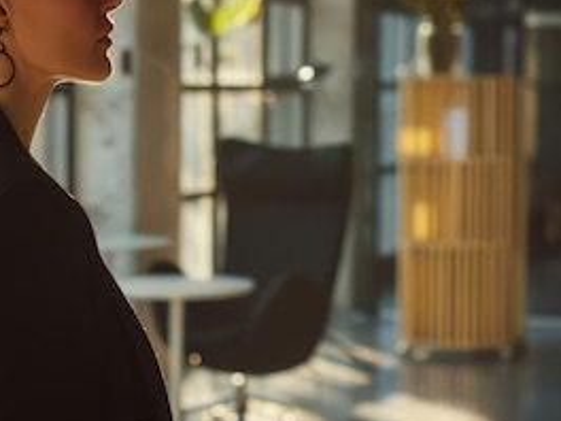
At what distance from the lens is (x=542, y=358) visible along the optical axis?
10.3 metres

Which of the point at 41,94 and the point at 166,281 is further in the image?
the point at 166,281

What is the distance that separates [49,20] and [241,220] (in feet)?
21.1

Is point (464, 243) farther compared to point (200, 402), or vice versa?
point (464, 243)

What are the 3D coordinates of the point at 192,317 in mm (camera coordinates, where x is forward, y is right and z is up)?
(7585, -369, -449)

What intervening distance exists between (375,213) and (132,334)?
33.3 ft

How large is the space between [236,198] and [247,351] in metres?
1.20

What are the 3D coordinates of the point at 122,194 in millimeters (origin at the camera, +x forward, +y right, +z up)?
(8527, -745, 75)

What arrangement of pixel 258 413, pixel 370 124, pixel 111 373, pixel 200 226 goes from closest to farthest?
pixel 111 373 < pixel 258 413 < pixel 200 226 < pixel 370 124

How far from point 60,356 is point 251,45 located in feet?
29.3

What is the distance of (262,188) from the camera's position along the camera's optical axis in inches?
319

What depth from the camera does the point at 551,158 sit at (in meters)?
11.6

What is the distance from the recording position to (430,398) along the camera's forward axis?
874 centimetres

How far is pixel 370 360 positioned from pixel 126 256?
1.98 meters

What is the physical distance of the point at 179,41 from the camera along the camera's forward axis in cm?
878

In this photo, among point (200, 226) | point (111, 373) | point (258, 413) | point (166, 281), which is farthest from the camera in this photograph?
point (200, 226)

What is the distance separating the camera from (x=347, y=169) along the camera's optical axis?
25.9 feet

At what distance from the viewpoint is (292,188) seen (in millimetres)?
8036

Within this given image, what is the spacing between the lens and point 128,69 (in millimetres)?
8493

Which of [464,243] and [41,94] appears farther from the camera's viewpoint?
[464,243]

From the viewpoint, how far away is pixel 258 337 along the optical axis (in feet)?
23.4

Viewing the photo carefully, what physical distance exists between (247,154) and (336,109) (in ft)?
10.6

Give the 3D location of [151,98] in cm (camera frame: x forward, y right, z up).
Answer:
(862, -61, 53)
